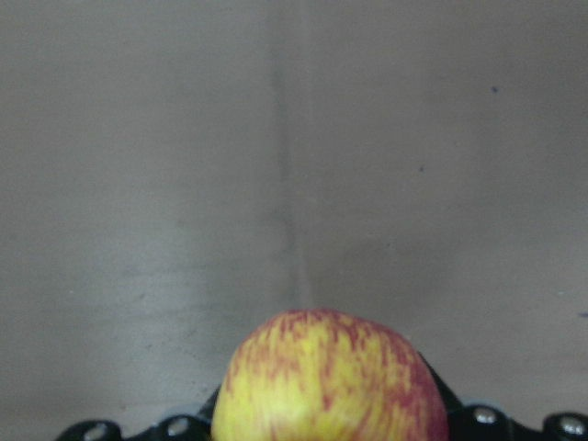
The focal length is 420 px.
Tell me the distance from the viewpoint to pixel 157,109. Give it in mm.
194
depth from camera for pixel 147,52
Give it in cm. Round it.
19
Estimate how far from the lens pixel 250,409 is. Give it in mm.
106
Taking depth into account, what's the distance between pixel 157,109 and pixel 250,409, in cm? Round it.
14
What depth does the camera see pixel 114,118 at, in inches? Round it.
8
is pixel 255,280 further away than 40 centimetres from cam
No.
